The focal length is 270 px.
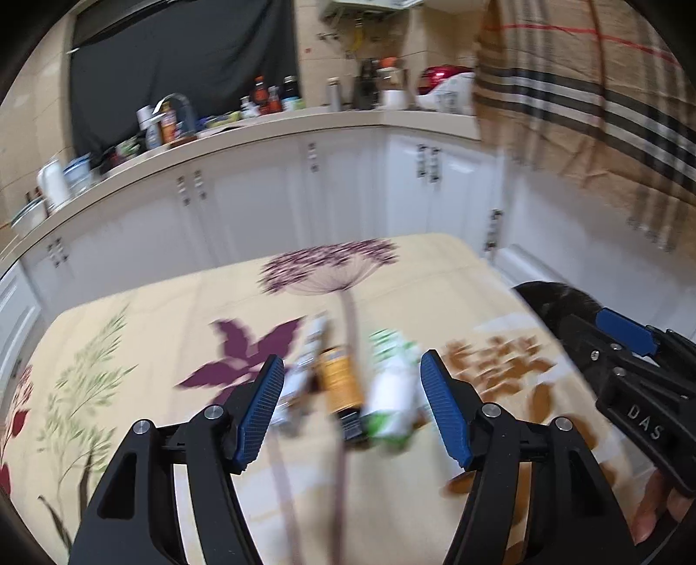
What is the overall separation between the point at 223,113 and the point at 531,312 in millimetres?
1611

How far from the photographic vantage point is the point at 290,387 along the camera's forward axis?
6.77 inches

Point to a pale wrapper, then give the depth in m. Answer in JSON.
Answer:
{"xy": [305, 361], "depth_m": 0.190}

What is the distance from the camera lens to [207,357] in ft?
0.71

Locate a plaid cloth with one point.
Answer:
(587, 109)

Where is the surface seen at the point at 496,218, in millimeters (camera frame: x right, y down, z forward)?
(362, -184, 582)

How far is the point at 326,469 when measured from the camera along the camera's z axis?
5.57 inches

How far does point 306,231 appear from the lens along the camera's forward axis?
111.1 centimetres

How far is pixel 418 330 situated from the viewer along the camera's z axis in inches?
9.05

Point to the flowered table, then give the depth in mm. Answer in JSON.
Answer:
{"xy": [144, 330], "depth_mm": 245}

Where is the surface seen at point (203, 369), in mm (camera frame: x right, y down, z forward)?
(-132, 70, 205)

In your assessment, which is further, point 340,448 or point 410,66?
point 410,66

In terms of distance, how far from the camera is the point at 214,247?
0.98 meters

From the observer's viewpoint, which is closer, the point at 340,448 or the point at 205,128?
the point at 340,448

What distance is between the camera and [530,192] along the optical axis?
1.539 feet

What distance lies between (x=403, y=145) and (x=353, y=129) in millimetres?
212

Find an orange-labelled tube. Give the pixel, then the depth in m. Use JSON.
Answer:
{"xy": [339, 383], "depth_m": 0.172}

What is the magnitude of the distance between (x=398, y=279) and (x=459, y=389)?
0.675ft

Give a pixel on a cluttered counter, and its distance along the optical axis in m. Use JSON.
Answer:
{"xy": [244, 131], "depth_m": 0.752}

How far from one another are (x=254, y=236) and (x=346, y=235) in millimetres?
416

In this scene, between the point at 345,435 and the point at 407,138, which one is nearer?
the point at 345,435

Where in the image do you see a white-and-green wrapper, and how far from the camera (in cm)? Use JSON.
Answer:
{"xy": [392, 391], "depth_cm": 15.9}

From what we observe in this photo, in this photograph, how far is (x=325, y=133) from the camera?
880 mm
